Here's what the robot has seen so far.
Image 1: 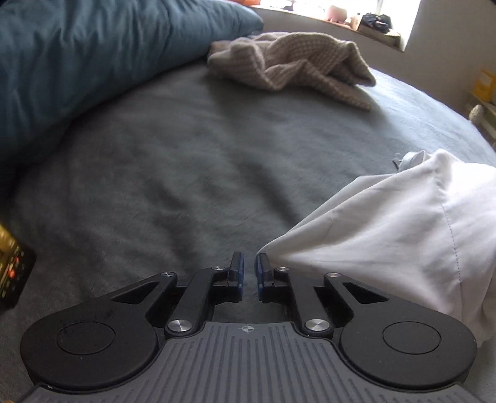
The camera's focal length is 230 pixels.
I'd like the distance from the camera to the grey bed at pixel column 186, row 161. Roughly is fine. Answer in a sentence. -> The camera sees the grey bed at pixel column 186, row 161 at a depth of 0.26 m.
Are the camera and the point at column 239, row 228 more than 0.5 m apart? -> Nope.
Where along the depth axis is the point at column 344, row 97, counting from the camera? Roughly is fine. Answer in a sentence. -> The distance from the camera to the point at column 344, row 97 is 0.41 m.
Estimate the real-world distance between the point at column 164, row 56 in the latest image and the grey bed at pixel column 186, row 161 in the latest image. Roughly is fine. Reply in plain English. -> Straight-line distance, the point at column 164, row 56 in the latest image to the grey bed at pixel column 186, row 161 in the latest image: 0.28 m.
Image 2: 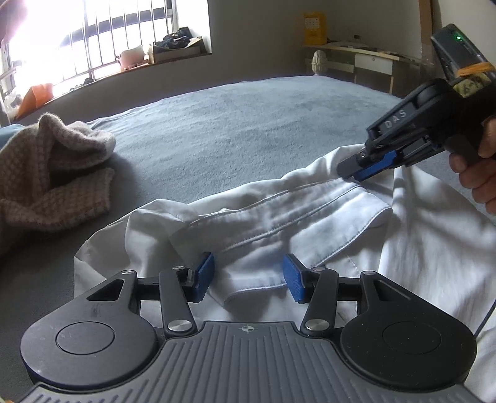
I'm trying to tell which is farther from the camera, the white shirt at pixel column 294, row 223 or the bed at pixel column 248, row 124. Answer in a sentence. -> Seen from the camera, of the white shirt at pixel column 294, row 223 and the bed at pixel column 248, row 124 the further one is the bed.
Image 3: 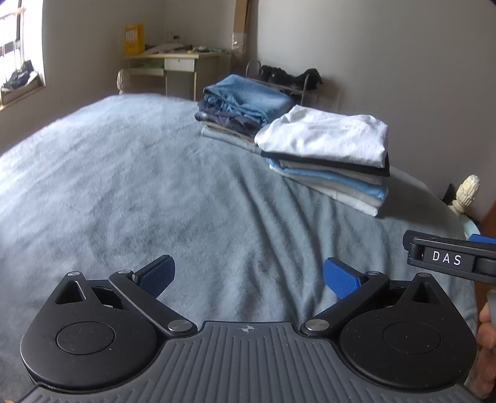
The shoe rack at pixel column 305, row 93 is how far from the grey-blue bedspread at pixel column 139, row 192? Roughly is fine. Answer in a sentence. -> A string stretched from the grey-blue bedspread at pixel column 139, row 192 to the shoe rack at pixel column 305, row 93 would measure 1.25 m.
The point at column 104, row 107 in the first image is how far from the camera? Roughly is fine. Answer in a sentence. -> The point at column 104, row 107 in the first image is at a depth of 0.31 m.
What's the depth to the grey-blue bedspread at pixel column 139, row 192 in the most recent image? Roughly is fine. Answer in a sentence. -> The camera is separated from the grey-blue bedspread at pixel column 139, row 192 in the most recent image by 0.45 m.
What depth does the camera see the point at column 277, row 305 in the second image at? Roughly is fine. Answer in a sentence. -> The estimated depth of the point at column 277, row 305 in the second image from the camera is 0.13 m.
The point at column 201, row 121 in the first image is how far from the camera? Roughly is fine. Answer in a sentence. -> Measured from the camera, the point at column 201, row 121 in the first image is 0.31 m away.
